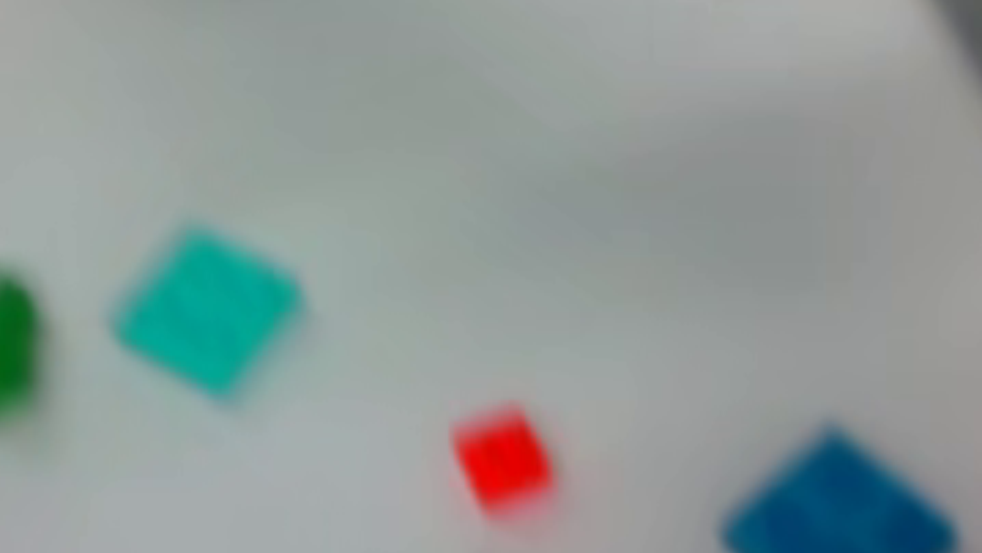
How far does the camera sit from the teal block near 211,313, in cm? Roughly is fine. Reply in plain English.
The range from the camera to the teal block near 211,313 is 36 centimeters.
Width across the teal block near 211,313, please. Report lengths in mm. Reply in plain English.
A gripper closing on the teal block near 211,313 needs an opening of about 32 millimeters.
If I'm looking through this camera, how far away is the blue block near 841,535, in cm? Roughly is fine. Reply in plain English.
The distance from the camera to the blue block near 841,535 is 31 centimeters.
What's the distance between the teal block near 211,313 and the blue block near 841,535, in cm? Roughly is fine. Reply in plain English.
The segment joining the teal block near 211,313 and the blue block near 841,535 has a length of 14 centimeters.
